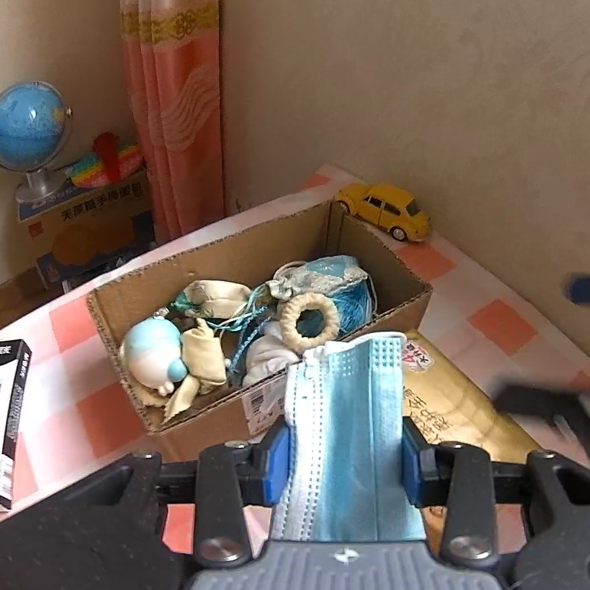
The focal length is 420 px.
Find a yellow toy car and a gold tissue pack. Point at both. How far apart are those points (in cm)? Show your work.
Yellow toy car: at (388, 217), depth: about 45.2 cm
Gold tissue pack: at (453, 404), depth: about 25.5 cm
Offset in the image plane: about 16.9 cm
Depth offset = 45.2 - 25.5 = 19.7 cm
Total distance = sqrt(offset in the image plane^2 + depth offset^2) = sqrt(16.9^2 + 19.7^2) = 26.0 cm
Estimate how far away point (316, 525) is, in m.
0.125
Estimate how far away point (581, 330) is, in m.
0.383
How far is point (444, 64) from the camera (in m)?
0.365
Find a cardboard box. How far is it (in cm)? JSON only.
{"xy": [215, 285], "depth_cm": 30.0}
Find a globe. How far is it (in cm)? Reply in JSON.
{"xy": [25, 127], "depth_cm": 61.3}
